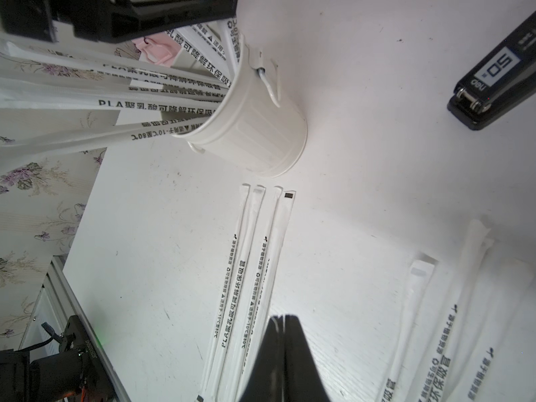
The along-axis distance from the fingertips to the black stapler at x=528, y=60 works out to 9.7 cm.
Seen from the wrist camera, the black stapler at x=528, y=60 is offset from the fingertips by 15.1 cm right.
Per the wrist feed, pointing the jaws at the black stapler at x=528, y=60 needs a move up.
